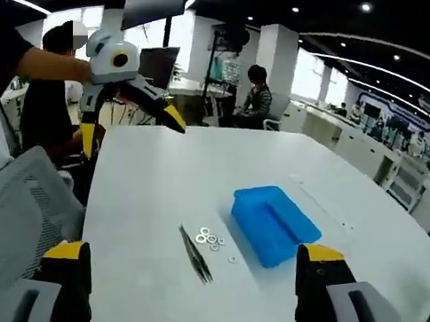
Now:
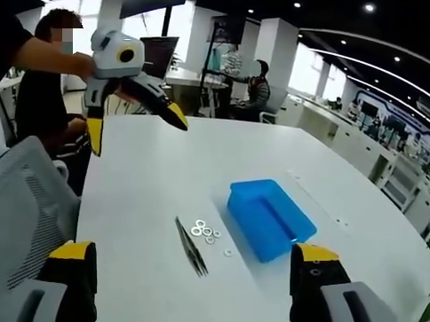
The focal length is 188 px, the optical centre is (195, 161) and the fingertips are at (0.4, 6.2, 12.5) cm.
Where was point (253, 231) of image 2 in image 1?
[258, 238]
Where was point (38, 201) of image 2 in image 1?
[43, 212]
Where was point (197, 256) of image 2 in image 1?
[202, 262]
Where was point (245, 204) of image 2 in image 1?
[249, 211]
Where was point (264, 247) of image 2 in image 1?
[268, 253]
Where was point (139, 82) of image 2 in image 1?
[135, 85]
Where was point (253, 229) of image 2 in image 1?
[258, 235]
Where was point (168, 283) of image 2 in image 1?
[172, 290]
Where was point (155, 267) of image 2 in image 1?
[158, 274]
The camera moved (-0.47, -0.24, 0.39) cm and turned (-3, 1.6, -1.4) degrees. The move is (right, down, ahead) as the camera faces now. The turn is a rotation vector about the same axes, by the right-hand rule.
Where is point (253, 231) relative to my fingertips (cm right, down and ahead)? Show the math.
In image 1: (258, 238)
Lens distortion: too large to triangulate
Depth by eye ≈ 29.6 cm
Right of the camera ≈ 10.0 cm
Down from the camera ≈ 12.1 cm
Offset = (right, down, depth) − fingertips = (10.0, 12.1, 29.6) − (0.4, 6.2, 12.5) = (9.6, 5.9, 17.1) cm
Between the fingers? no
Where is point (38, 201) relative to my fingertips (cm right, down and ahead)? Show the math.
In image 1: (43, 212)
Lens distortion: too large to triangulate
Depth by eye ≈ 21.6 cm
Right of the camera ≈ -25.0 cm
Down from the camera ≈ 6.4 cm
Offset = (right, down, depth) − fingertips = (-25.0, 6.4, 21.6) − (0.4, 6.2, 12.5) = (-25.4, 0.2, 9.1) cm
Between the fingers? no
